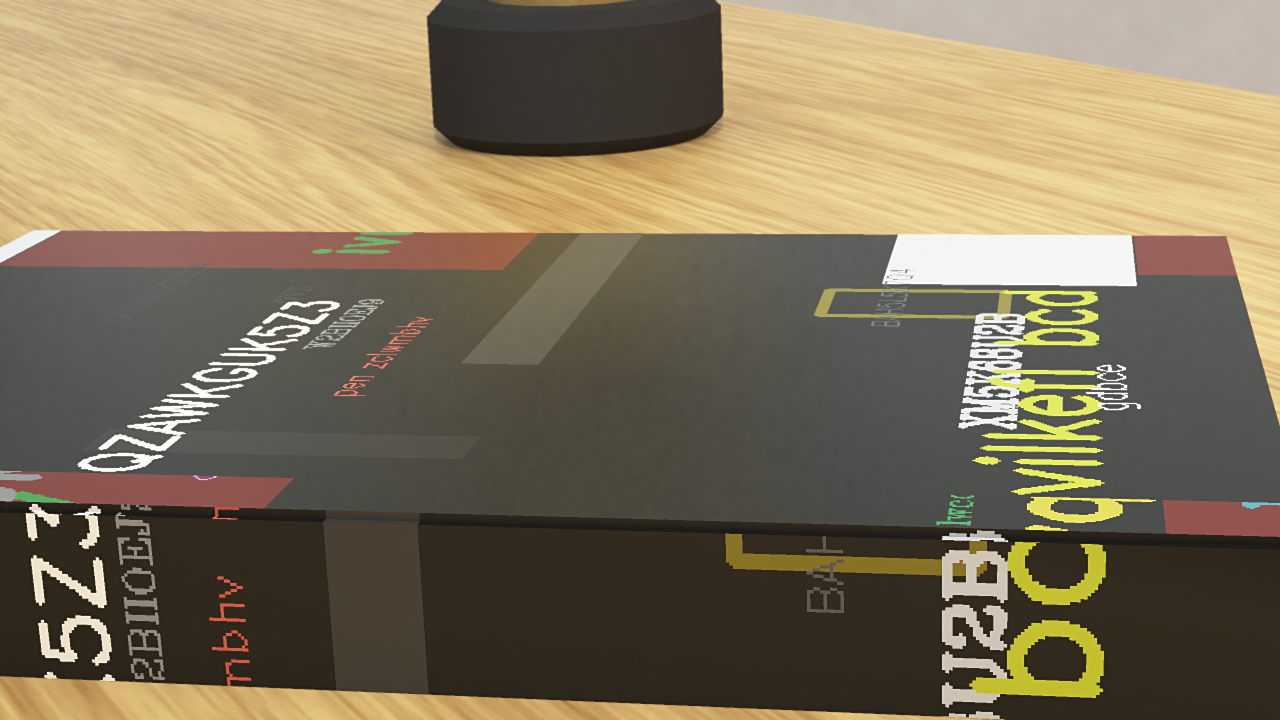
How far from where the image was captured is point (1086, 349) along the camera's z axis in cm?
29.7

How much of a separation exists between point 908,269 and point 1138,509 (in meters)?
0.109

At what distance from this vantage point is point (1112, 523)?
234 mm

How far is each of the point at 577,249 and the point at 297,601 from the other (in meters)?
0.125

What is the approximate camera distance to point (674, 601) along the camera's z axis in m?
0.241

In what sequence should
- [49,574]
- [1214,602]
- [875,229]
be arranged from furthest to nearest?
[875,229]
[49,574]
[1214,602]

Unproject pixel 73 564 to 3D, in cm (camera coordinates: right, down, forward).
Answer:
(-6.3, 2.3, 25.3)

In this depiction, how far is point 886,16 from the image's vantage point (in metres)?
3.213

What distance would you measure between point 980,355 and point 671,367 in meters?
0.040

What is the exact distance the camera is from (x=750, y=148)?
1.819ft

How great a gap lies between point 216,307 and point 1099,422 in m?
0.136

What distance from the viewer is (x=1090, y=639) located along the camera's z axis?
23.4 centimetres

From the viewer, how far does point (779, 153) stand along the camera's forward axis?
1.794ft

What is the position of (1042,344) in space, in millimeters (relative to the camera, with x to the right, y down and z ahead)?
(53, -2, 300)

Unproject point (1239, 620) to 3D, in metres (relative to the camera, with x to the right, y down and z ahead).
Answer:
(0.061, 0.026, 0.231)

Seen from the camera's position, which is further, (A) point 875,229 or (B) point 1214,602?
(A) point 875,229

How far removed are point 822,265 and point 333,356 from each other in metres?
0.081

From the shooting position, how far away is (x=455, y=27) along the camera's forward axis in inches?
21.78

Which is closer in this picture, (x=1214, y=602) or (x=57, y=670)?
(x=1214, y=602)

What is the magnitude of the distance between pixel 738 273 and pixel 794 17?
457 millimetres

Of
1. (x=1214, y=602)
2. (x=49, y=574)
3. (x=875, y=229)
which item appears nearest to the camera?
(x=1214, y=602)

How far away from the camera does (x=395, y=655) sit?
0.249 m
